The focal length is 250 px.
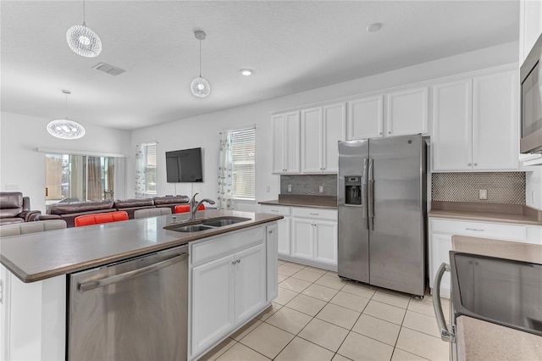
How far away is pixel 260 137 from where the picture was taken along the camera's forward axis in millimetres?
4926

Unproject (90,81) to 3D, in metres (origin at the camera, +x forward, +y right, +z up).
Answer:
(4.02, -2.88, 1.57)

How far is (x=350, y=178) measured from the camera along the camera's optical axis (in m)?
3.21

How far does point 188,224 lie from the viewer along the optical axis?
2.21 meters

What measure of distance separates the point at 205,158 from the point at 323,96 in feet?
10.2

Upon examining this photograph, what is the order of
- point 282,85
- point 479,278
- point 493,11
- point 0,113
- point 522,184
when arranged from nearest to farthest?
1. point 479,278
2. point 493,11
3. point 522,184
4. point 282,85
5. point 0,113

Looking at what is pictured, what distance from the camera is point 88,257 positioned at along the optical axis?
1251 millimetres

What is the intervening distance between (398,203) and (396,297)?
1.04m

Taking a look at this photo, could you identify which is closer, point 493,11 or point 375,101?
point 493,11

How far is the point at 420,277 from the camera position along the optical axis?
271 cm

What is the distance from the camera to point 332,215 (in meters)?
3.44

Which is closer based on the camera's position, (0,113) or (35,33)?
(35,33)

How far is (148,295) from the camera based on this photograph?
146cm

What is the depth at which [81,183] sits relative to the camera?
7141mm

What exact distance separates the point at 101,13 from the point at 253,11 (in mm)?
1420

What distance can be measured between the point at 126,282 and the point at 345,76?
3.73 metres

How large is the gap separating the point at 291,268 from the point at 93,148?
6757 millimetres

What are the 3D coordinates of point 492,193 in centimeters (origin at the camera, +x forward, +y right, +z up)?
(289, 254, -15)

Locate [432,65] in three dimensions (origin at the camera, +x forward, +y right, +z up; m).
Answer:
(3.30, 2.11, 1.50)

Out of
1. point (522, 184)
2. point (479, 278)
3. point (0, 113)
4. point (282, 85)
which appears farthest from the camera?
point (0, 113)

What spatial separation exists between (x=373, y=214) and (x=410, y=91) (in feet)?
5.14

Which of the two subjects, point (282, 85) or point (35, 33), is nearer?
point (35, 33)

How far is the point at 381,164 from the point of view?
2.94m
